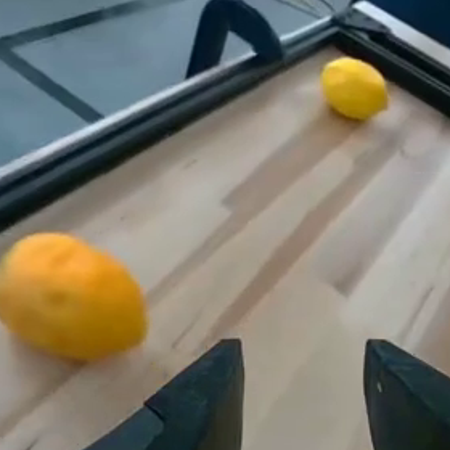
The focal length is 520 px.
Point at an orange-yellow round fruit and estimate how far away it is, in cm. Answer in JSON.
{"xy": [63, 293], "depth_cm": 23.3}
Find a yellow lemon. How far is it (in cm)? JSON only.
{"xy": [352, 81], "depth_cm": 48.0}
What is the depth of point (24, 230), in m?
0.308
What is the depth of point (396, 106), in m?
0.553
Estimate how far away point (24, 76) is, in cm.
180.9
